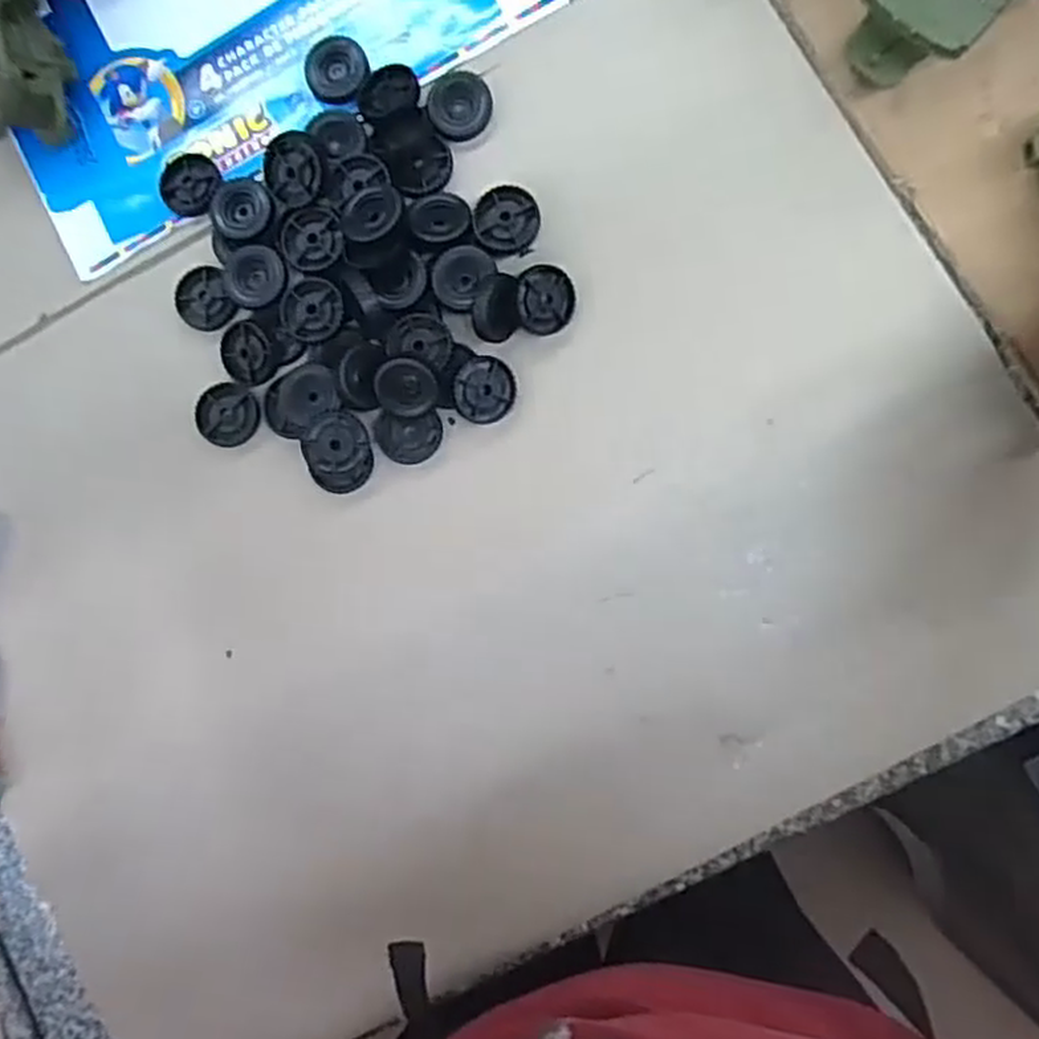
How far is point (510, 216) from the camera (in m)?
0.569
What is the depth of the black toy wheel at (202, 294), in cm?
61.4
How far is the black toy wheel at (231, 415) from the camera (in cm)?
60.4
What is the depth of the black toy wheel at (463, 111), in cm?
59.2
